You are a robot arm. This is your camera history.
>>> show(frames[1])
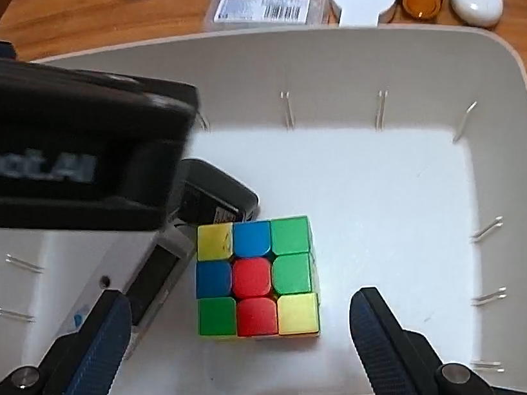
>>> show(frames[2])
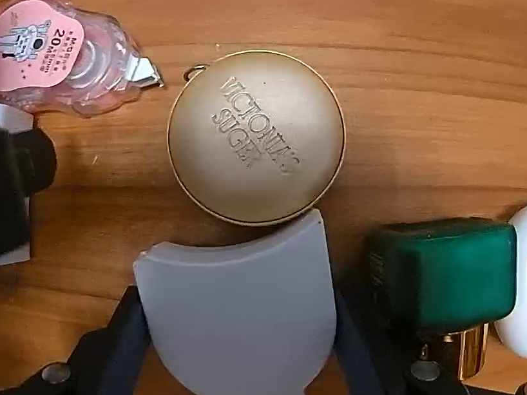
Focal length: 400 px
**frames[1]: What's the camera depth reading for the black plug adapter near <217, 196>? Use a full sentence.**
Measured from the camera, the black plug adapter near <217, 196> is 0.216 meters away.

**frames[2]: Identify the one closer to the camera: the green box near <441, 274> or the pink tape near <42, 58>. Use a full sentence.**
Weighing the green box near <441, 274> against the pink tape near <42, 58> for camera distance, the nearer is the green box.

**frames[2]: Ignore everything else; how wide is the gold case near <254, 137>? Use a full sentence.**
The real-world width of the gold case near <254, 137> is close to 0.051 meters.

